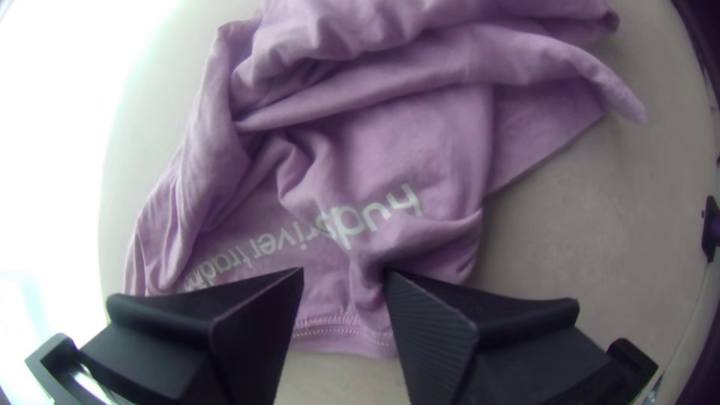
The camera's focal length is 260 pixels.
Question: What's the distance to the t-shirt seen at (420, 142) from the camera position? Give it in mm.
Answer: The t-shirt seen at (420, 142) is at a depth of 102 mm.

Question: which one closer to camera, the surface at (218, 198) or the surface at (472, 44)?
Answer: Comparing the surface at (218, 198) and the surface at (472, 44), the smaller distance from the camera belongs to the surface at (472, 44).

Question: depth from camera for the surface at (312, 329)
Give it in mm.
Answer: Seen from the camera, the surface at (312, 329) lies at a depth of 132 mm.

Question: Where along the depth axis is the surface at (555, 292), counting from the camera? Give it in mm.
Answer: Measured from the camera, the surface at (555, 292) is 93 mm away.

